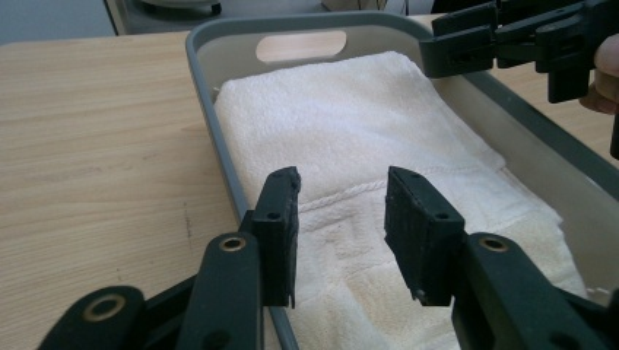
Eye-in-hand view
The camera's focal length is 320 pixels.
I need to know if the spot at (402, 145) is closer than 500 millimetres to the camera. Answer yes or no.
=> Yes
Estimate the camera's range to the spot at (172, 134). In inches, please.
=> About 10.9 inches
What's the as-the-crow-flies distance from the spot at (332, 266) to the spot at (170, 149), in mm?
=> About 182 millimetres
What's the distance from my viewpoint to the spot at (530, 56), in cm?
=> About 15.5 centimetres
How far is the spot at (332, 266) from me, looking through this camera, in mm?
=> About 152 millimetres
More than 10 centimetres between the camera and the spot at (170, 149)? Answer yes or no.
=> Yes
